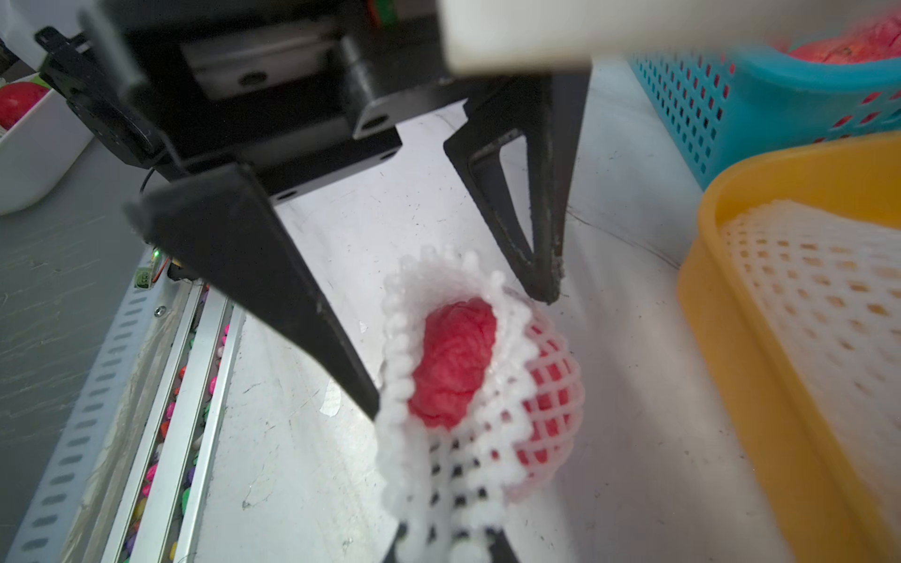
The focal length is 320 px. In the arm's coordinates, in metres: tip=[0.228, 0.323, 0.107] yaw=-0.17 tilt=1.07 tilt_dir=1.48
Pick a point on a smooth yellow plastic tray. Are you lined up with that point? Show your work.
Smooth yellow plastic tray: at (814, 464)
Spot straight below the gripper: (471, 478)
Error right in the picture ≈ 0.118 m
Error up in the picture ≈ 0.000 m
Picture right, in the arm's axes = (cos(yaw), sin(yaw)) = (cos(-0.17), sin(-0.17)) = (0.986, -0.169)
Picture up, in the arm's axes = (-sin(yaw), cos(yaw)) = (0.169, 0.986)
Move = error right · picture right + error up · picture up = 0.118 · (0.986, -0.169) + 0.000 · (0.169, 0.986) = (0.116, -0.020) m
Goal = tip + move = (0.228, 0.323) + (0.116, -0.020) = (0.344, 0.303) m
Distance to move = √(0.116² + (-0.020)²) = 0.118 m
Lined up (within 0.02 m)? 0.118 ≥ 0.02, so no
